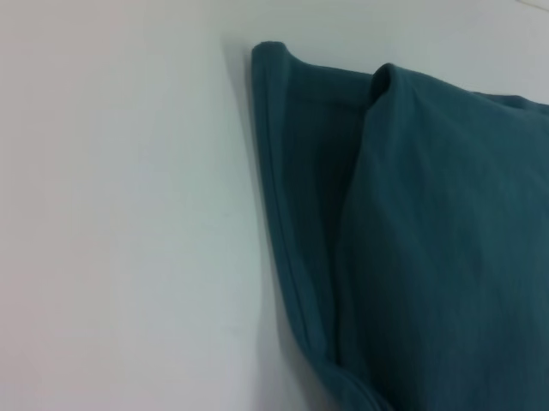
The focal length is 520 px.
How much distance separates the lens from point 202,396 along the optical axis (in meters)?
0.189

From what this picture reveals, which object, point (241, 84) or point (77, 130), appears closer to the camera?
point (77, 130)

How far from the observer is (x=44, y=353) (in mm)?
173

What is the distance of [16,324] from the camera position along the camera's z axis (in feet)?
0.567

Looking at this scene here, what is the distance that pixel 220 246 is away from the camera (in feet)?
0.704

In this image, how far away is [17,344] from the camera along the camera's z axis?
0.171m

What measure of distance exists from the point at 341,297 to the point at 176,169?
0.295 feet

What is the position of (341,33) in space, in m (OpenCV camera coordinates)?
(0.041, -0.099, 0.295)

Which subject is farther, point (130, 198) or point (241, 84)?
point (241, 84)

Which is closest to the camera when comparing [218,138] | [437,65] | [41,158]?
[41,158]

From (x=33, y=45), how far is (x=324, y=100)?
0.439 ft

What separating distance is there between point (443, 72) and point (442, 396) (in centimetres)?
19.9

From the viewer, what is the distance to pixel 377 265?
22.3 cm

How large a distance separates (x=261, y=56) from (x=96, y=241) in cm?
12.4

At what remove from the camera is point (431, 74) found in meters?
0.317

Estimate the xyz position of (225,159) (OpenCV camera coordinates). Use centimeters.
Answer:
(-1.9, -2.2, 23.2)

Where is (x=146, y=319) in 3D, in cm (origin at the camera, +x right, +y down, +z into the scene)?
(-4.5, 4.0, 19.1)

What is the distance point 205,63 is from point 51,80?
0.070 meters

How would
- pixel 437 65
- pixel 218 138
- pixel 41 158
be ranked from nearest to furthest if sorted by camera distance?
1. pixel 41 158
2. pixel 218 138
3. pixel 437 65

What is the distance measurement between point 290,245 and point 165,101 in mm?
84

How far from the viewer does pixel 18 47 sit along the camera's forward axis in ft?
0.691

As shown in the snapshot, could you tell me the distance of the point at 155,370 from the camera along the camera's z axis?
186 mm

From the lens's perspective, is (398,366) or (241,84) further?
(241,84)
